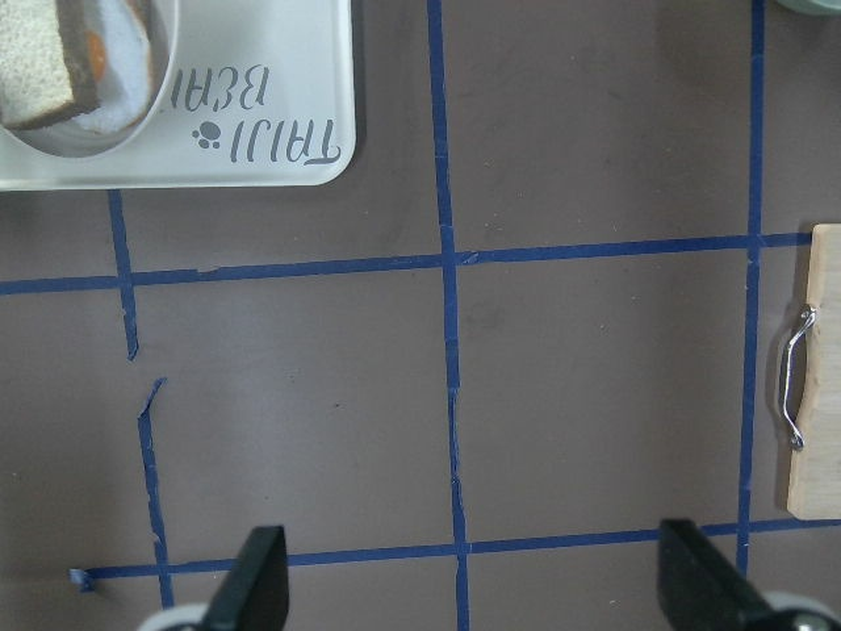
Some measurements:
Query: What translation, sideways and vertical only, points the jaws at the fried egg at x=118, y=38? Roughly is fine.
Result: 0.23 meters left; 0.22 meters up
Query: After a 0.2 meters push forward along its pointing axis, is the end effector still shy of the fried egg at x=118, y=38?
Result: yes
